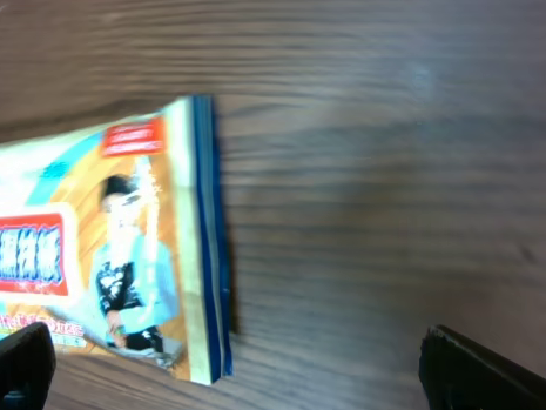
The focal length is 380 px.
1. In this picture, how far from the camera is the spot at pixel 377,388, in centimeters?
The depth is 19 centimeters.
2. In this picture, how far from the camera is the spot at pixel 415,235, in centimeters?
The depth is 17 centimeters.
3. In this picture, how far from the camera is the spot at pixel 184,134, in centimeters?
The depth is 16 centimeters.
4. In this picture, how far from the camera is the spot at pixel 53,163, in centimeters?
The depth is 17 centimeters.
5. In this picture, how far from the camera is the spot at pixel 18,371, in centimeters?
The depth is 8 centimeters.
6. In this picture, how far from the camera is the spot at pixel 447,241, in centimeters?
The depth is 17 centimeters.
